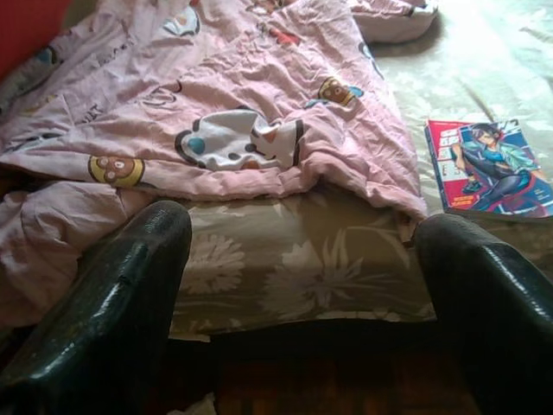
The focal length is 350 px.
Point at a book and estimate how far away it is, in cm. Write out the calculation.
Position in the image: (488, 172)
Edge pixels: (435, 170), (541, 169)
Size in pixels = sqrt((541 - 435)^2 + (170 - 169)^2) = 106 px
Physical size: about 15.0 cm
Distance = focal length * physical size / size in pixels = 350 * 15.0 / 106 = 49.5 cm
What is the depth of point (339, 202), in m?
0.475
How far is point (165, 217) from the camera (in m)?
0.089
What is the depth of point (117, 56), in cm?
69.9
